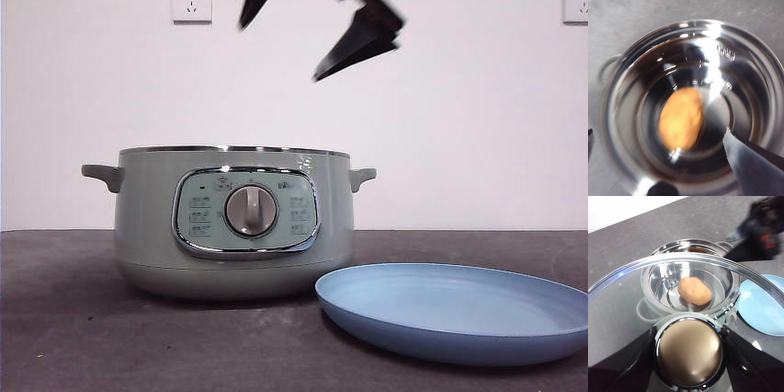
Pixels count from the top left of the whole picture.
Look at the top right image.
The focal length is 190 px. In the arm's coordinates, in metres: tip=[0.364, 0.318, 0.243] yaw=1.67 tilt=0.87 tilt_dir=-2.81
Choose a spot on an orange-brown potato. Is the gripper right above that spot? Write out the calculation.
Orange-brown potato: at (681, 119)
Spot straight below the gripper: (686, 163)
Error right in the picture ≈ 0.002 m
Error up in the picture ≈ 0.051 m
Picture right, in the arm's axes = (cos(yaw), sin(yaw)) = (cos(1.67), sin(1.67)) = (-0.099, 0.995)
Picture up, in the arm's axes = (-sin(yaw), cos(yaw)) = (-0.995, -0.099)
Move = error right × picture right + error up × picture up = 0.002 × (-0.099, 0.995) + 0.051 × (-0.995, -0.099) = (-0.051, -0.003) m
New position = tip + move = (0.364, 0.318) + (-0.051, -0.003) = (0.313, 0.315) m
Length of the move = √((-0.051)² + (-0.003)²) = 0.051 m
Lined up (within 0.02 m)? 0.051 ≥ 0.02, so no
